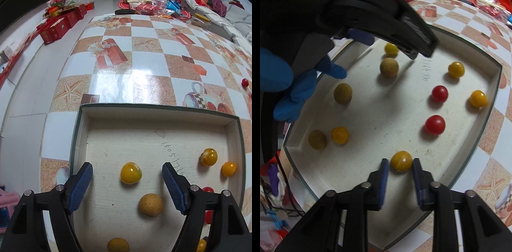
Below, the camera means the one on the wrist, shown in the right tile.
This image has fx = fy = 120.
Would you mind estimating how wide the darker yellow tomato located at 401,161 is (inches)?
0.9 inches
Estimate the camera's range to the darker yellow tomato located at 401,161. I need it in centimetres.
11.4 centimetres
